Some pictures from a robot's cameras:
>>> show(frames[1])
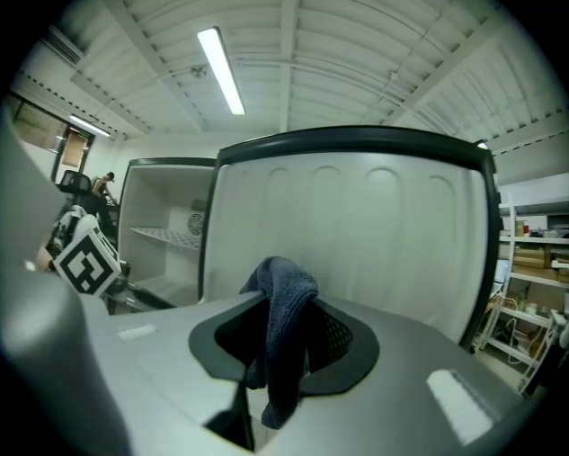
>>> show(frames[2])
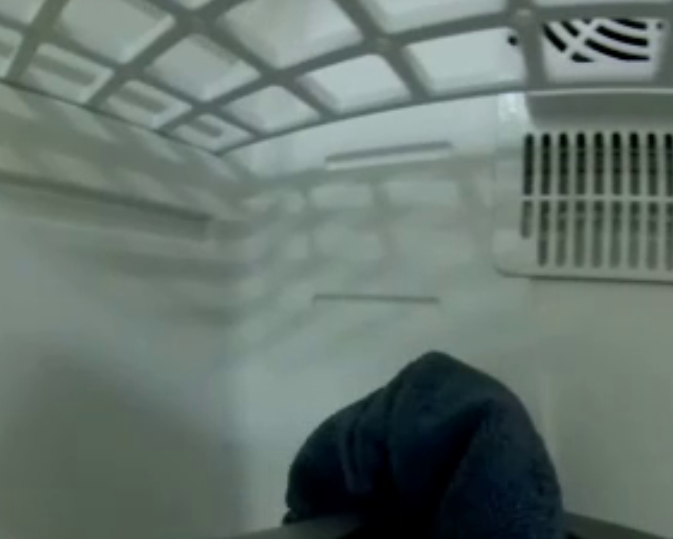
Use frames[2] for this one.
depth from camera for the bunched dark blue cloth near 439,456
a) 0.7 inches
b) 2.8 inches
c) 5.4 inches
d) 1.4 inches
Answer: b) 2.8 inches
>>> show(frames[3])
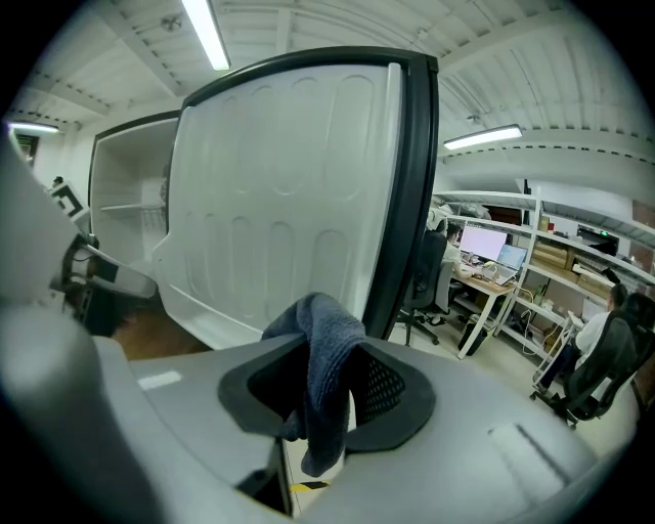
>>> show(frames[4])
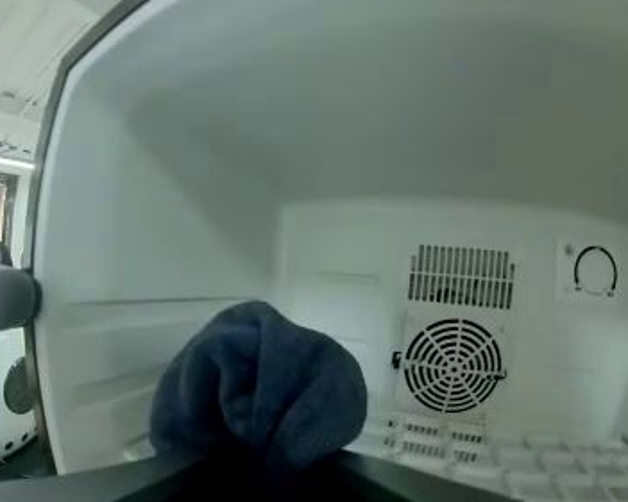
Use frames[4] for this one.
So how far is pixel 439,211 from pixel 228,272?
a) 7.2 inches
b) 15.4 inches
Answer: a) 7.2 inches
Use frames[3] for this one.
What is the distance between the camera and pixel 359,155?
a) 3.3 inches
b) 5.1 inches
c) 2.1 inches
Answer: b) 5.1 inches
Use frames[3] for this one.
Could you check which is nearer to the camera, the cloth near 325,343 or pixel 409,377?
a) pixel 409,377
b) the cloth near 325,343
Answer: a) pixel 409,377
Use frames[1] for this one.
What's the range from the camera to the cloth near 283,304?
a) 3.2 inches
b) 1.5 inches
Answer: a) 3.2 inches
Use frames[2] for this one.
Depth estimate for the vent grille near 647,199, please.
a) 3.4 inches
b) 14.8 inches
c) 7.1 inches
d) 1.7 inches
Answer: a) 3.4 inches
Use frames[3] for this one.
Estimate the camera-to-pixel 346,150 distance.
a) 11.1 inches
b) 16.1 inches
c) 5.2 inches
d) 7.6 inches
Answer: c) 5.2 inches
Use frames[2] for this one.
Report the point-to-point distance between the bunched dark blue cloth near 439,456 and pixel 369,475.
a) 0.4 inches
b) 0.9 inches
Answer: b) 0.9 inches
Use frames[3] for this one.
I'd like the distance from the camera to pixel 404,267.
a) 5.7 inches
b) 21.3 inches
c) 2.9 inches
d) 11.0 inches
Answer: a) 5.7 inches
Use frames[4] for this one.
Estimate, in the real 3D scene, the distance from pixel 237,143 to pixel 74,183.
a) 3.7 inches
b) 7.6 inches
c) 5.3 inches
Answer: a) 3.7 inches
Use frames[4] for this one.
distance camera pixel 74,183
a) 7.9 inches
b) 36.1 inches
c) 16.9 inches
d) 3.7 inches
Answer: d) 3.7 inches
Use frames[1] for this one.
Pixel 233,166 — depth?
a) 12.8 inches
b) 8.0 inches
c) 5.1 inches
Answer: b) 8.0 inches
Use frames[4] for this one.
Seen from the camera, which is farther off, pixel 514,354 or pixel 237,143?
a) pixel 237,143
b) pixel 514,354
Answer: b) pixel 514,354
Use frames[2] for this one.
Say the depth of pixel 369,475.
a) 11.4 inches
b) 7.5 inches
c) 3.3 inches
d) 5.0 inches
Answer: c) 3.3 inches
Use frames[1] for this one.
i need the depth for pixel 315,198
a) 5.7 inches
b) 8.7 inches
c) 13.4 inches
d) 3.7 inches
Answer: a) 5.7 inches
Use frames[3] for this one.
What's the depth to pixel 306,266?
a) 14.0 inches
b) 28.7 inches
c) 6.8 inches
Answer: c) 6.8 inches
